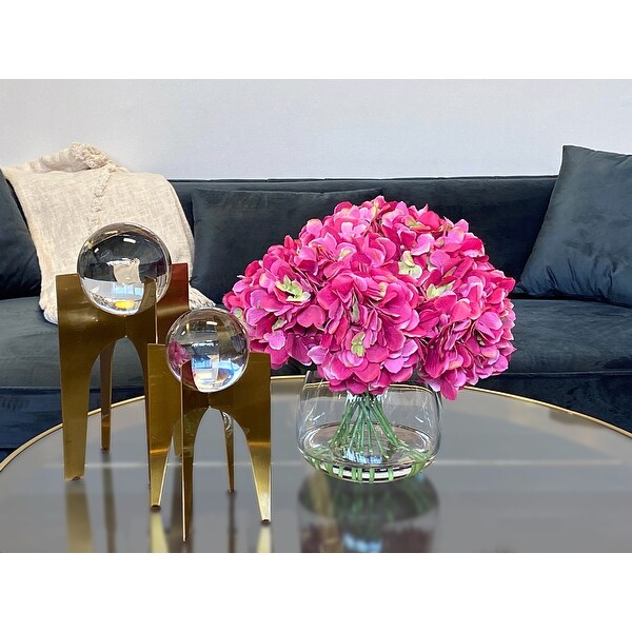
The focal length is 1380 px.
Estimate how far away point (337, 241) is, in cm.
166.4
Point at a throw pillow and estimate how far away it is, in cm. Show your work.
Location: (252, 229)
Endpoints: (195, 254), (378, 189)
Span in pixels = sqrt((378 - 195)^2 + (254 - 189)^2) = 194 px
Real span: about 40.2 cm
Distance = focal length * real span / span in pixels = 1380 * 40.2 / 194 = 286.0 cm
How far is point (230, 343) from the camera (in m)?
1.598
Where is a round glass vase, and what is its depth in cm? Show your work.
Location: (369, 430)
Endpoints: (296, 427), (439, 433)
Span in pixels = sqrt((439 - 296)^2 + (433 - 427)^2) = 143 px
Real span: about 18.5 cm
Distance = focal length * real span / span in pixels = 1380 * 18.5 / 143 = 178.5 cm
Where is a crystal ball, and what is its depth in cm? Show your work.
Location: (122, 267)
Endpoints: (83, 291), (162, 242)
Span in pixels = sqrt((162 - 83)^2 + (291 - 242)^2) = 93 px
Real span: about 11.5 cm
Distance = focal length * real span / span in pixels = 1380 * 11.5 / 93 = 170.6 cm
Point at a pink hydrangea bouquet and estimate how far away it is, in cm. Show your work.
Location: (379, 301)
Endpoints: (228, 293), (512, 312)
Span in pixels = sqrt((512 - 228)^2 + (312 - 293)^2) = 285 px
Real span: about 34.2 cm
Distance = focal length * real span / span in pixels = 1380 * 34.2 / 285 = 165.6 cm
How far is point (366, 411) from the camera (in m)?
1.761
